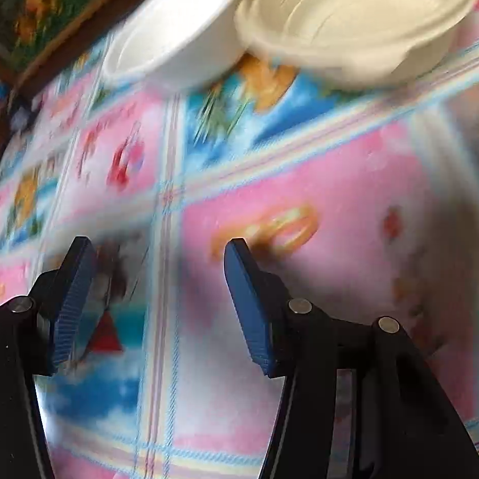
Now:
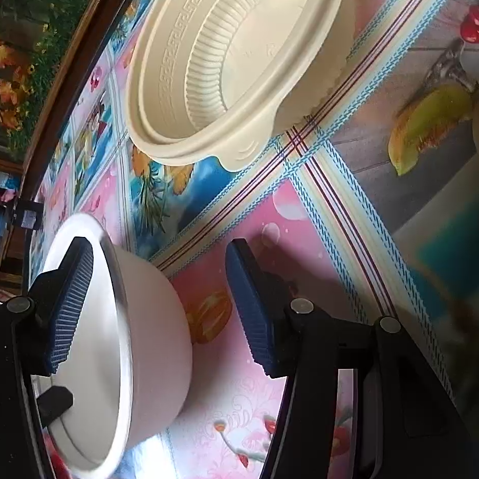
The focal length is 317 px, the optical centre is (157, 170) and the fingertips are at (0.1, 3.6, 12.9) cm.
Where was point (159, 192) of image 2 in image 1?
[231, 109]
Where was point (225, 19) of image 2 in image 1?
out of view
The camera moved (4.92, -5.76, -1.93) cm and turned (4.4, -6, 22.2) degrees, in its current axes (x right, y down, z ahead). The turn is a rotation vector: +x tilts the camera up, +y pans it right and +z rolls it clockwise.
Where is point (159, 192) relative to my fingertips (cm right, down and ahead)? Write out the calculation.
Same point in image 1: (231, 109)
Lens distortion: small
With the camera's turn undone = (231, 109) rotated by (-4.4, 6, -22.2) degrees = (240, 102)
Parallax in y = 102 - 192 = -90 px
Pixels from centre = 102 - 170 = -68 px
Depth = (focal length * move down - pixels from centre * move ahead) / parallax = (317 * (-5.76) - (-68) * (-1.93)) / (-90) = (-1825.92 - 131.24) / (-90) = -1957.16 / (-90) = 21.7 cm
Right of the camera = (x - centre x) * depth / focal length = (159 - 157) * 21.7 / 317 = 0.1 cm
Down from the camera = (y - centre y) * depth / focal length = (192 - 170) * 21.7 / 317 = 1.5 cm
Offset = (right, down, depth) - fingertips = (0.1, 1.5, 21.7) - (0.1, 3.6, 12.9) = (0.0, -2.1, 8.8) cm
Between the fingers? no
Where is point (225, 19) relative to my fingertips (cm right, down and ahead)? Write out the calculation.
Same point in image 1: out of view, so can't triangulate
Depth by eye ≈ 17.8 cm
Right of the camera ≈ 4.2 cm
Down from the camera ≈ -9.4 cm
Offset = (right, down, depth) - fingertips = (4.2, -9.4, 17.8) - (0.1, 3.6, 12.9) = (4.1, -13.0, 4.9) cm
Between the fingers? no
